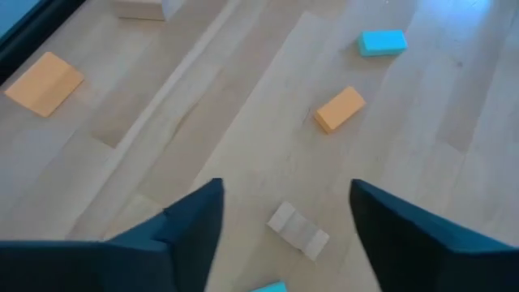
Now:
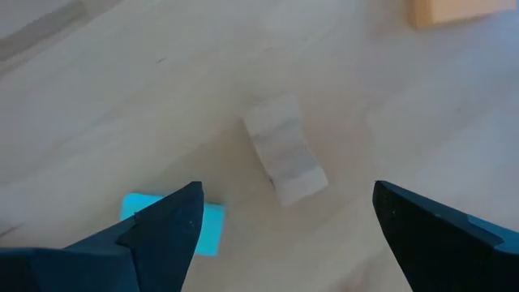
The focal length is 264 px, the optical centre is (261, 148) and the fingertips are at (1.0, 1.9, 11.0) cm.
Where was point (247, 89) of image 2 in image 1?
[263, 208]
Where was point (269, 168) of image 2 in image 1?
[295, 244]
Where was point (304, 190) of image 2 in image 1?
[319, 246]
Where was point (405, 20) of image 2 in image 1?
[321, 131]
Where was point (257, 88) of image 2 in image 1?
[267, 204]
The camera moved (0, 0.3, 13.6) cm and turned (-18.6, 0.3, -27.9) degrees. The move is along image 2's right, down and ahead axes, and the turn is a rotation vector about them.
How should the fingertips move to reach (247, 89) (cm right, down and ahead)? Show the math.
Match in image 1: (263, 208)
Lens distortion: small
Corrected for the turn = (263, 208) rotated by (18.6, -0.3, 27.9) degrees = (254, 118)
Disparity in y = 118 - 89 = 29 px
Pixels from centre = 118 - 148 = -30 px
Depth = (focal length * move down - pixels from centre * move ahead) / disparity = (264 * 0.3 - (-30) * 13.6) / 29 = (79.2 - (-408)) / 29 = 487.2 / 29 = 16.8 cm
Right of the camera = (x - centre x) * depth / focal length = (247 - 261) * 16.8 / 264 = -0.9 cm
Down from the camera = (y - centre y) * depth / focal length = (89 - 148) * 16.8 / 264 = -3.8 cm
From the fingertips = (right, down, depth) - fingertips = (-0.9, -3.8, 16.8) - (1.0, 1.9, 11.0) = (-1.9, -5.7, 5.8) cm
Between the fingers? no
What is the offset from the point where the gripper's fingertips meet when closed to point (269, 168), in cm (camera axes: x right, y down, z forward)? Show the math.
Match in image 1: (295, 244)
Lens distortion: small
Corrected for the turn = (295, 244) rotated by (18.6, -0.3, 27.9) degrees = (266, 161)
Disparity in y = 161 - 168 = -7 px, too small to triangulate
Depth ≈ 17.7 cm
Right of the camera = (x - centre x) * depth / focal length = (269 - 261) * 17.7 / 264 = 0.5 cm
Down from the camera = (y - centre y) * depth / focal length = (168 - 148) * 17.7 / 264 = 1.3 cm
From the fingertips = (right, down, depth) - fingertips = (0.5, 1.3, 17.7) - (1.0, 1.9, 11.0) = (-0.5, -0.6, 6.7) cm
Between the fingers? no
